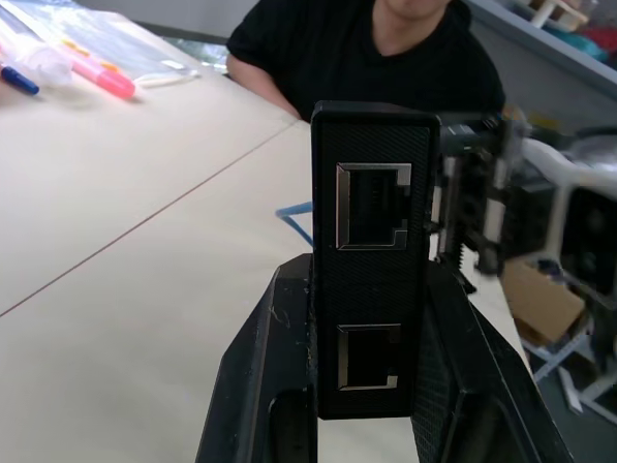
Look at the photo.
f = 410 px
Input: How far does the camera sit from point (27, 90)? [cm]
Output: ~35.3 cm
Input: Say which is nearer to the lens: the box at (374, 267) or point (324, 63).
Output: The box at (374, 267)
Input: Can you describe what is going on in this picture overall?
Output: A dark gripper holds up a slim black block with two metal-edged rectangular sockets in front of the camera. Behind it is a pale tabletop with a thin reddish line, some pens and a clear plastic bag. Someone in a black top sits at the far side, and blurry equipment and a cardboard box are on the right.
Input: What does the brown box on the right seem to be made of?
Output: Cardboard
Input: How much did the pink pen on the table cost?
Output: The photo doesn't show its price, so I can't tell.
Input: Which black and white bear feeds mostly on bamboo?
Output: The giant panda
